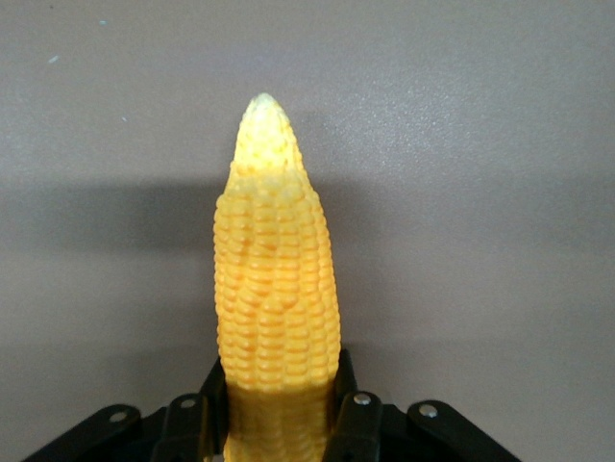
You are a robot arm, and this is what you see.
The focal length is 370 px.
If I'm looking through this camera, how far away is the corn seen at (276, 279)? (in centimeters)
12.2 centimeters

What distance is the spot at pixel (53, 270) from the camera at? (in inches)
6.1 inches

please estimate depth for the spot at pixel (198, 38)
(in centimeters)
14.0 centimeters

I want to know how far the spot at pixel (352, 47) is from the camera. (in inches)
5.5 inches

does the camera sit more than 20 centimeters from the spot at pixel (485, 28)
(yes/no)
no

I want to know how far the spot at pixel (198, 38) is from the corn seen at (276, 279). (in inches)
3.8 inches

